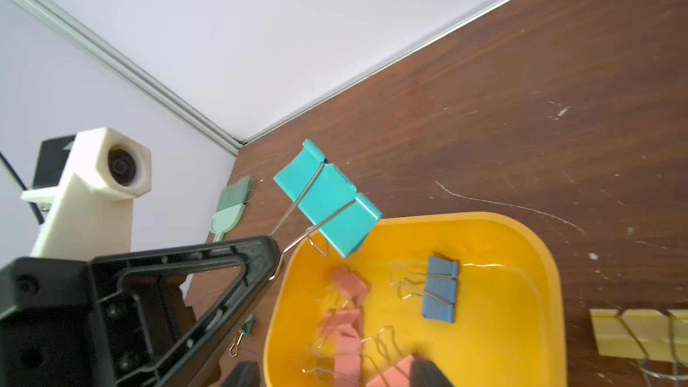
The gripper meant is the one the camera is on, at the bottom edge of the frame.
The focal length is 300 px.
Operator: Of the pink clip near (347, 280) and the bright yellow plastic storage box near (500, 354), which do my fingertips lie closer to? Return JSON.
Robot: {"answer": "bright yellow plastic storage box"}
